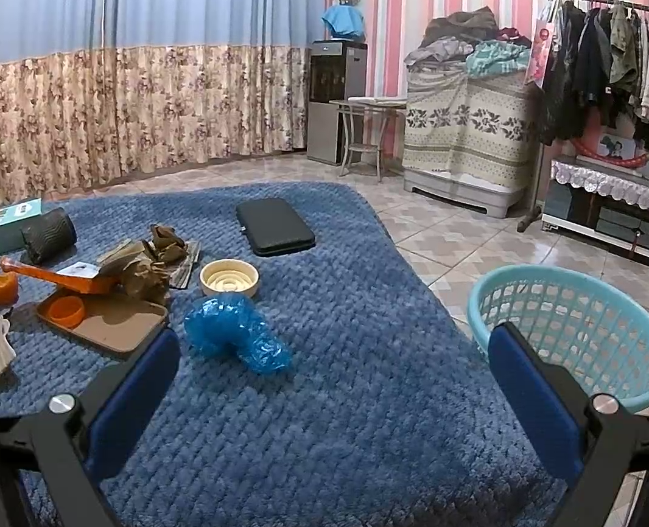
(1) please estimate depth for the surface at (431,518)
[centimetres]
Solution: 18.7cm
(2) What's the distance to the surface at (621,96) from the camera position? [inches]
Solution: 52.1in
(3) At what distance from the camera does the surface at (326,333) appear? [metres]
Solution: 0.336m
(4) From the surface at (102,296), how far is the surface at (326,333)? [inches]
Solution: 9.6in
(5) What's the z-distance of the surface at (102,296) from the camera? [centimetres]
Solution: 35.5cm
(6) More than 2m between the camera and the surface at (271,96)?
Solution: yes
